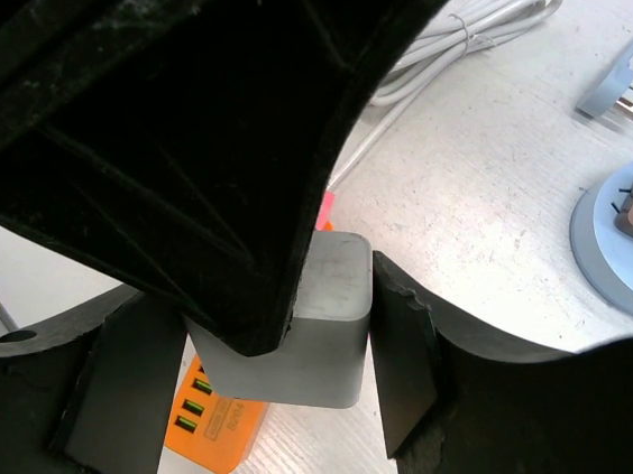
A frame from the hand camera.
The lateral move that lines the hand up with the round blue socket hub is 8 in right.
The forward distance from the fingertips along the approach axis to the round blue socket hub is 2 in.
